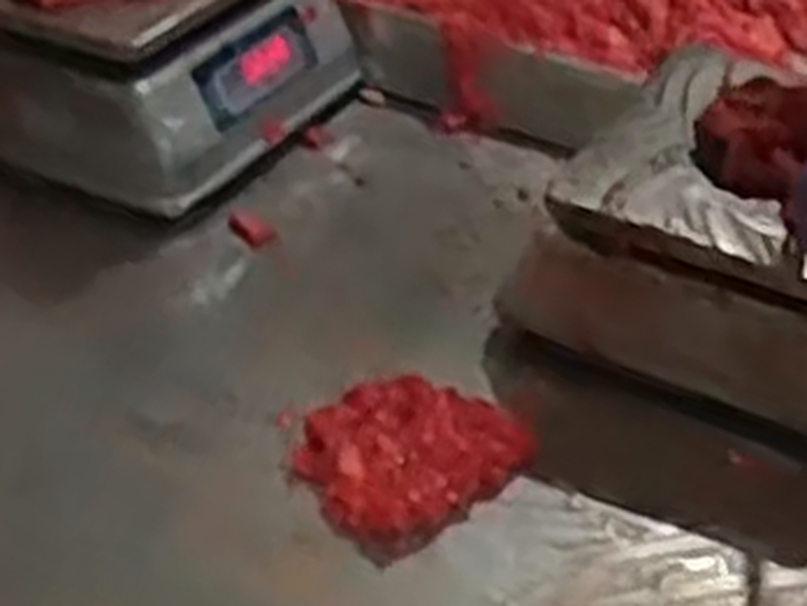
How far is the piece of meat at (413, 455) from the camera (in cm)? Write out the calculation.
Edge pixels: (334, 530), (510, 411)
True span ≈ 11.6 cm
Apparent span = sqrt((510 - 334)^2 + (530 - 411)^2) = 212 px
Focal length ≈ 1540 px
Distance from the camera = focal length * true span / apparent span = 1540 * 11.6 / 212 = 84.3 cm
